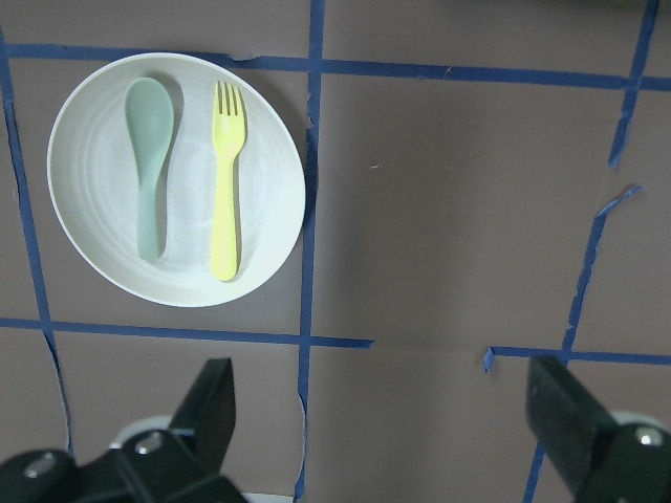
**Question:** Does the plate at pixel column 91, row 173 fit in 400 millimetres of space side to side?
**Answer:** yep

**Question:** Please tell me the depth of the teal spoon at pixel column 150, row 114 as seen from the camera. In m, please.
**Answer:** 0.38 metres

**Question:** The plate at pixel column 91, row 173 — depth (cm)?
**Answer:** 40 centimetres

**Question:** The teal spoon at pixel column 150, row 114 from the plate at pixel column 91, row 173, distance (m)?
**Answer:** 0.07 metres

